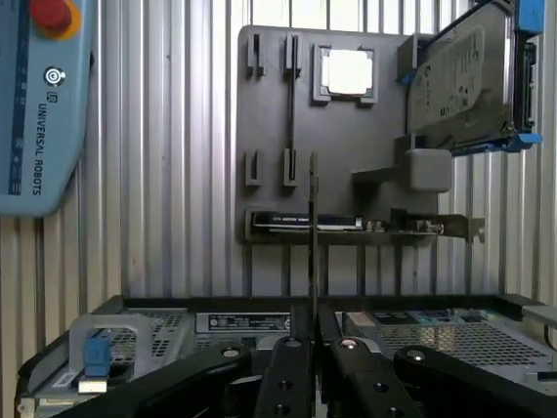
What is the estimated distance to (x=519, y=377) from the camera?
249 mm

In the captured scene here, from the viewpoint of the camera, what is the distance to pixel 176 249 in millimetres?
382

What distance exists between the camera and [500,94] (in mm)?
254

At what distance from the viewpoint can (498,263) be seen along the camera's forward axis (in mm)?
421

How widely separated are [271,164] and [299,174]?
30 millimetres

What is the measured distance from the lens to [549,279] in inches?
16.81

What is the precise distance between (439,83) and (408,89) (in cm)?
6.0

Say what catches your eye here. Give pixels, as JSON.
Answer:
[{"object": "ram", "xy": [314, 253]}]

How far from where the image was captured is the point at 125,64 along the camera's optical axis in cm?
37.5

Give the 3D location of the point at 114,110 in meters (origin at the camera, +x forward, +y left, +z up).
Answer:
(0.374, 0.160, 0.096)

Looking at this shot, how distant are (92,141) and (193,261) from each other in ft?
0.503

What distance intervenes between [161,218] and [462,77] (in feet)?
0.963

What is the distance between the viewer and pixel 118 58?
0.374m

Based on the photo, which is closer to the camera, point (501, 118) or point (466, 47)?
point (501, 118)

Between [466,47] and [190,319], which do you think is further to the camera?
[190,319]

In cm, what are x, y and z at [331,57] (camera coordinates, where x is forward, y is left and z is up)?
(37.1, -5.2, 14.7)

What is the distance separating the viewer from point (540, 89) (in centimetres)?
42.3

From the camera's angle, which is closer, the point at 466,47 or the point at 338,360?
the point at 338,360
